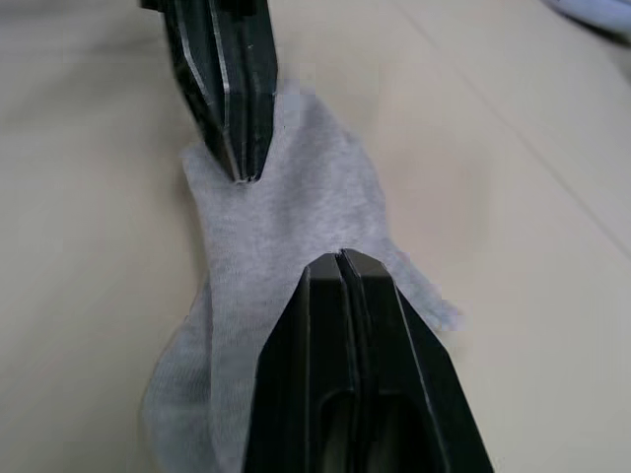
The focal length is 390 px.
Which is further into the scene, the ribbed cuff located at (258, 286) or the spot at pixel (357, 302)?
The ribbed cuff located at (258, 286)
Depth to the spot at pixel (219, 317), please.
~120 millimeters
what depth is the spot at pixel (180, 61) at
~123 millimeters
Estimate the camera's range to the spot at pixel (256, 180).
~132 millimeters
